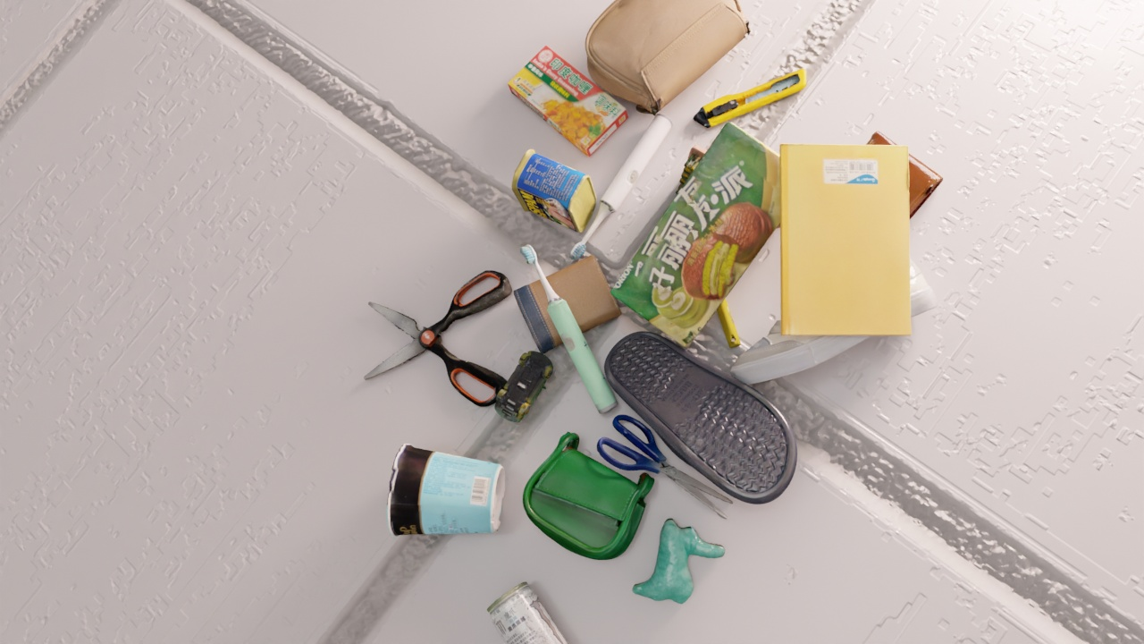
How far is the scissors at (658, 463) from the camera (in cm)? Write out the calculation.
Opposite edges: (600, 438), (730, 503)
Actual span across the view ≈ 16.9 cm
Apparent span = √((730 − 600)² + (503 − 438)²) = 145 px
Focal length ≈ 820 px
Depth = focal length × actual span ÷ apparent span = 820 × 16.9 ÷ 145 = 95.6 cm
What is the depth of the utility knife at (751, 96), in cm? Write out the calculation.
Opposite edges: (695, 121), (806, 75)
Actual span across the view ≈ 15.5 cm
Apparent span = √((806 − 695)² + (121 − 75)²) = 120 px
Depth = focal length × actual span ÷ apparent span = 820 × 15.5 ÷ 120 = 105.9 cm
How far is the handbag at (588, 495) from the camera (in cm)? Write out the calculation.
Opposite edges: (533, 473), (637, 530)
Actual span across the view ≈ 13.7 cm
Apparent span = √((637 − 533)² + (530 − 473)²) = 119 px
Depth = focal length × actual span ÷ apparent span = 820 × 13.7 ÷ 119 = 94.4 cm
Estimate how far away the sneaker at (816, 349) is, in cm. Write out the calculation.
Opposite edges: (731, 372), (930, 286)
Actual span across the view ≈ 24.5 cm
Apparent span = √((930 − 731)² + (372 − 286)²) = 217 px
Depth = focal length × actual span ÷ apparent span = 820 × 24.5 ÷ 217 = 92.6 cm
